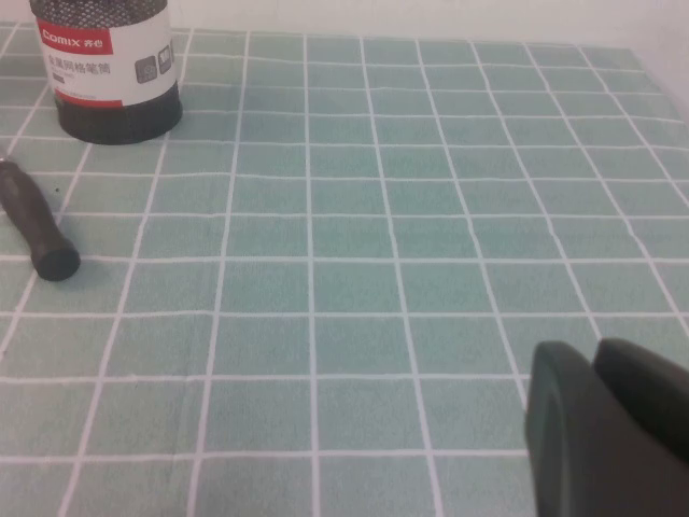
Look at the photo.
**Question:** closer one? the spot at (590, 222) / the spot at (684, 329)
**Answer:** the spot at (684, 329)

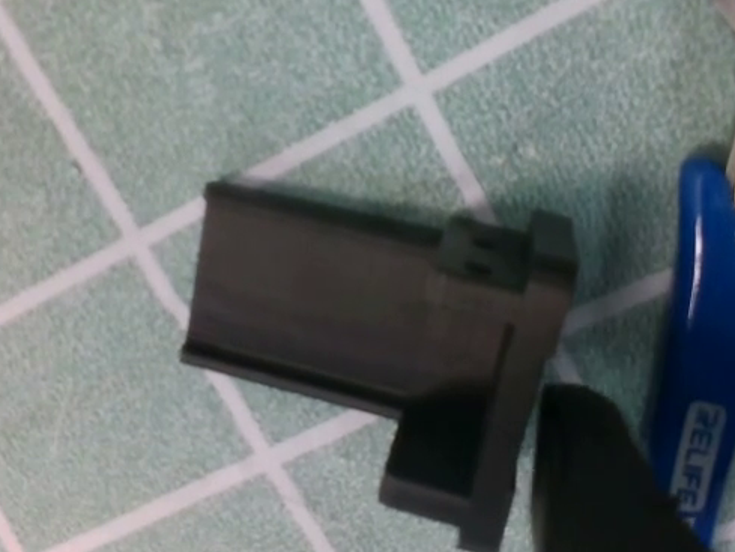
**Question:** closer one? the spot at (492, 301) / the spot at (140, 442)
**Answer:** the spot at (492, 301)

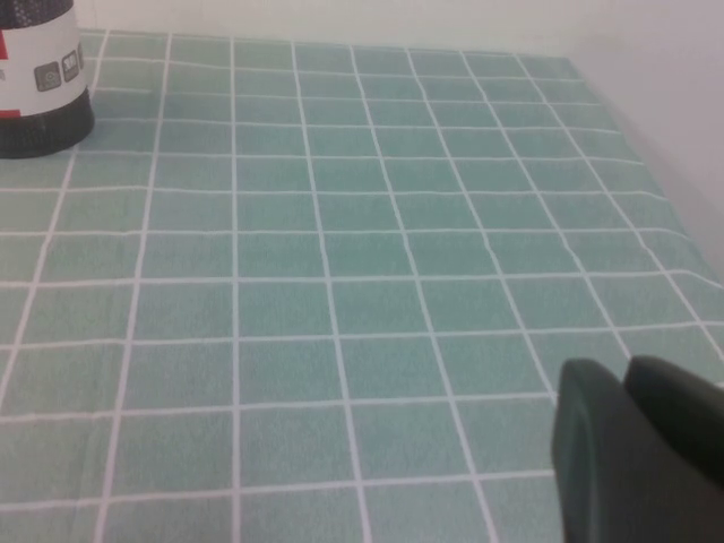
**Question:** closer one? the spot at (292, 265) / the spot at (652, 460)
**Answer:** the spot at (652, 460)

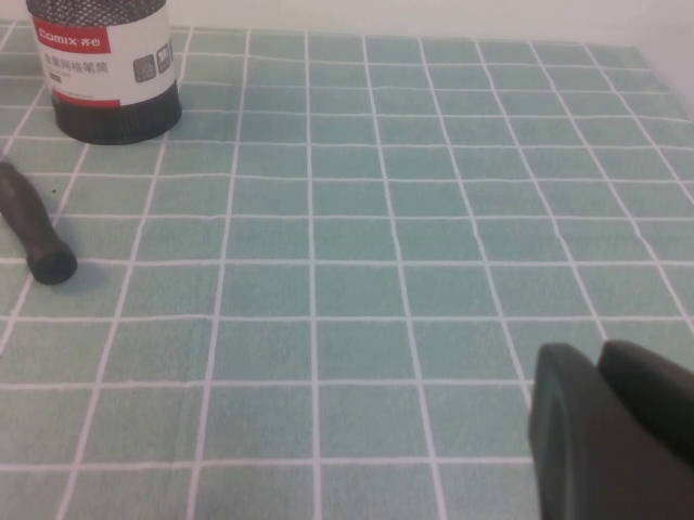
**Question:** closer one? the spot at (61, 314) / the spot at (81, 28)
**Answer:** the spot at (61, 314)

